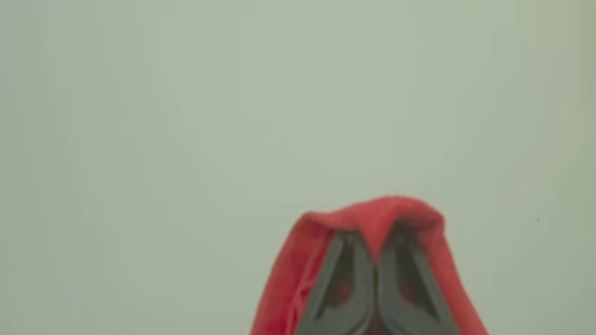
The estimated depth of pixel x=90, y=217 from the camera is 61.5 centimeters.
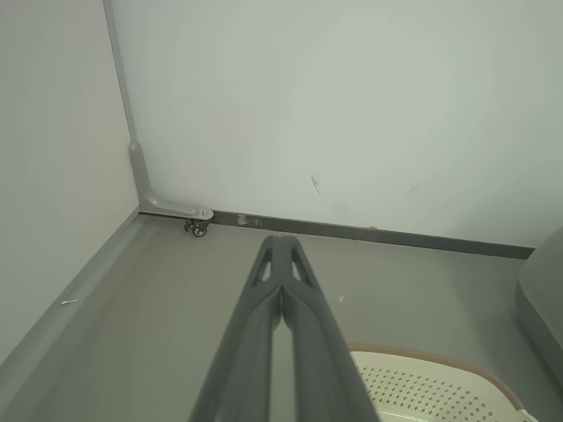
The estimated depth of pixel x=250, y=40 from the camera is 61.1 centimeters.
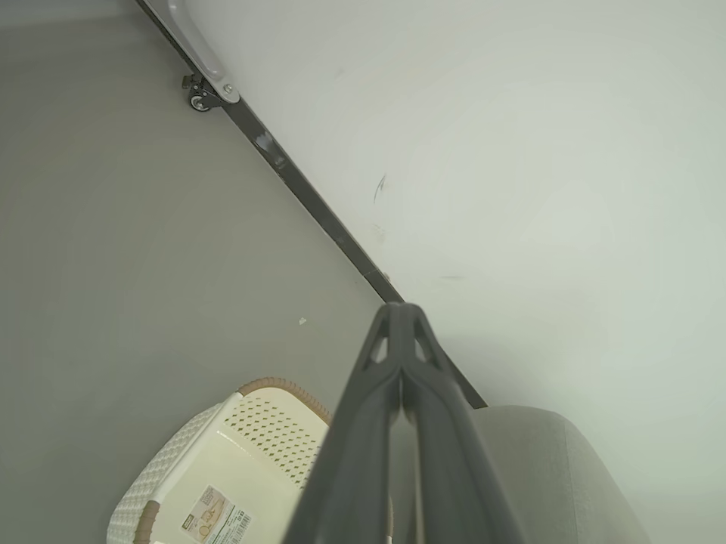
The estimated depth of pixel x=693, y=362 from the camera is 76.1 centimeters.
